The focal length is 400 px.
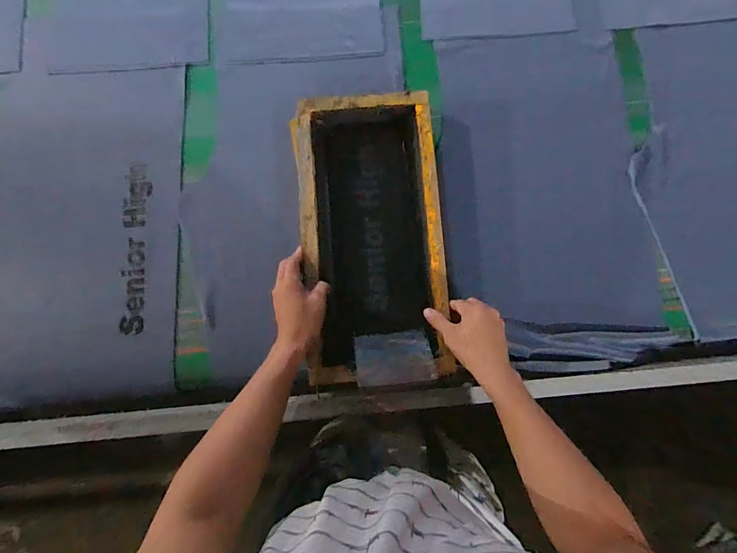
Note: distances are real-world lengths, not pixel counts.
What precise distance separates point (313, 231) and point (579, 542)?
0.502 metres

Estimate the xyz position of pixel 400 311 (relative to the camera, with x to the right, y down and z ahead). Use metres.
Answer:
(0.050, 0.054, 0.619)

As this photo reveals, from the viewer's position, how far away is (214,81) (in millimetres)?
675

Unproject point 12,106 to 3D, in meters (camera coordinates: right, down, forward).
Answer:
(-0.608, -0.291, 0.676)

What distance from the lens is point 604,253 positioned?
64.8 cm

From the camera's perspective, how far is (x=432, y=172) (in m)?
0.622

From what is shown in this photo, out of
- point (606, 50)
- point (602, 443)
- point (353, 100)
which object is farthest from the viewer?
point (602, 443)

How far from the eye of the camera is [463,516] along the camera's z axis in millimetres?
470

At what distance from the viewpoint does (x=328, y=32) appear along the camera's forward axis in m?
0.694

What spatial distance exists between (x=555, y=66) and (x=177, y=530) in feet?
2.843

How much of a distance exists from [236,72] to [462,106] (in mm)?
381

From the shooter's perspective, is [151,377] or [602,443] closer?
[151,377]

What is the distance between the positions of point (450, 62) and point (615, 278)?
0.463m

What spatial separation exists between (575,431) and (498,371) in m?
1.592

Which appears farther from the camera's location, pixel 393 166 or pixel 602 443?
pixel 602 443

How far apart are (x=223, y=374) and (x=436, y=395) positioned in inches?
13.11

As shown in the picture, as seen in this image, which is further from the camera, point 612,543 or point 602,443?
point 602,443

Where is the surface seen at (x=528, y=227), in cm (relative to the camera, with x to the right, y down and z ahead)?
(26.8, -8.2, 66.2)

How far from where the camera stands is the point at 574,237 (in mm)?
652

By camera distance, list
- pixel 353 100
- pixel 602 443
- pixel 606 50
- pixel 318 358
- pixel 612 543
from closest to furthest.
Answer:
pixel 612 543 < pixel 318 358 < pixel 353 100 < pixel 606 50 < pixel 602 443

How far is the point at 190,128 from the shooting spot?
667 mm

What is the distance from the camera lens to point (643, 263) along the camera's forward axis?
647 mm

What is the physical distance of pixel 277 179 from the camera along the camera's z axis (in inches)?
26.26
